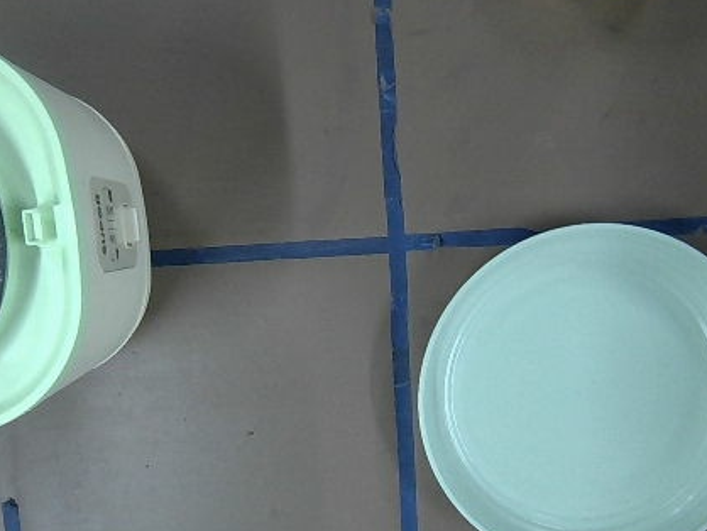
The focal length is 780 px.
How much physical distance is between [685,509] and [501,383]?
0.433 feet

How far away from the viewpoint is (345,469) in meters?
0.475

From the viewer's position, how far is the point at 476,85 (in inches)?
18.13

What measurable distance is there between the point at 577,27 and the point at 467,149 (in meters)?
0.092

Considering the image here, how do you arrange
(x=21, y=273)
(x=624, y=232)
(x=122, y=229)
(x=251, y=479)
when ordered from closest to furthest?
1. (x=21, y=273)
2. (x=122, y=229)
3. (x=624, y=232)
4. (x=251, y=479)

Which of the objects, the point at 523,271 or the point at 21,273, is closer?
the point at 21,273

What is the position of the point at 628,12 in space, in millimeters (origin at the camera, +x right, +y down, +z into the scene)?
(157, -144, 457)

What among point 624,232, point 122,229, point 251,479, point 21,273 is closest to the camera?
point 21,273

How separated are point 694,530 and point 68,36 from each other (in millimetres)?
466

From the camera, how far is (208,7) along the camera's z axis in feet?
1.505

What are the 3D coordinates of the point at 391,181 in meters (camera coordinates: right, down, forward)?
(0.022, -0.049, 0.464)

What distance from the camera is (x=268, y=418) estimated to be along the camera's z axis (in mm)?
473

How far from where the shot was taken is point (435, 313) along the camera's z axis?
1.539 feet

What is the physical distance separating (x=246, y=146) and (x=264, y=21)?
7.2 cm

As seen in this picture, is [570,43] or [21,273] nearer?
[21,273]

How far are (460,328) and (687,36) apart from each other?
21.1 cm

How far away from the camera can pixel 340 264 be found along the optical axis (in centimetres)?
46.7

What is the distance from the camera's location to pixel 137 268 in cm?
40.9

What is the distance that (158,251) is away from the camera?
46.7 centimetres

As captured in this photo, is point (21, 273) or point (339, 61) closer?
point (21, 273)

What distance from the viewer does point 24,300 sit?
11.86 inches

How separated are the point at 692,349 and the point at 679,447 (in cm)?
5.9

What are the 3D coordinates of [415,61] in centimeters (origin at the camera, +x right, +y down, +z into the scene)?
(3.6, -11.8, 46.0)
